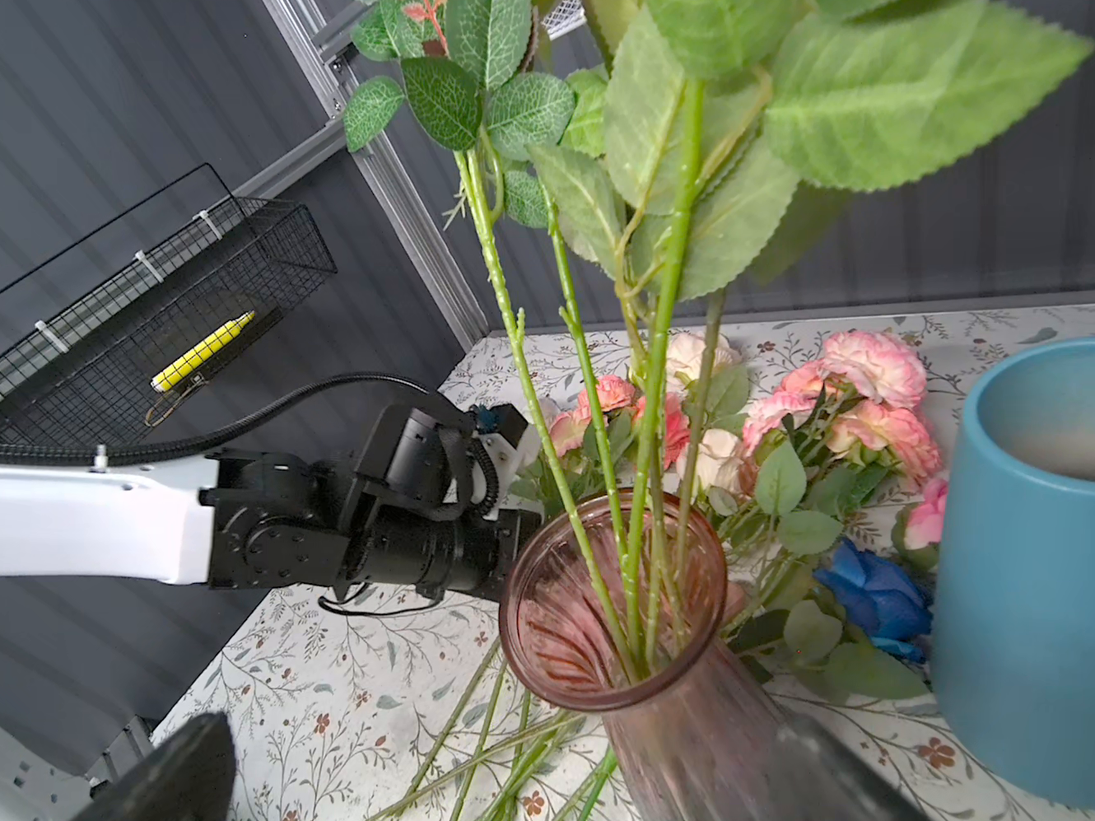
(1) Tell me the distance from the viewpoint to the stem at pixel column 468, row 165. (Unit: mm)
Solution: It's 233 millimetres away.
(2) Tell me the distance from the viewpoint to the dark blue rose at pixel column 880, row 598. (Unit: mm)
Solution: It's 328 millimetres away.
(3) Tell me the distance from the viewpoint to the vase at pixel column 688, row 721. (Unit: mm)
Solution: It's 241 millimetres away.
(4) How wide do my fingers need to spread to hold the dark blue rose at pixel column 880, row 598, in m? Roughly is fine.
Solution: Around 0.04 metres, I'd say.
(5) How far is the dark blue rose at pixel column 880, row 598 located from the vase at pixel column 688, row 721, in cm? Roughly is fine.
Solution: approx 17 centimetres
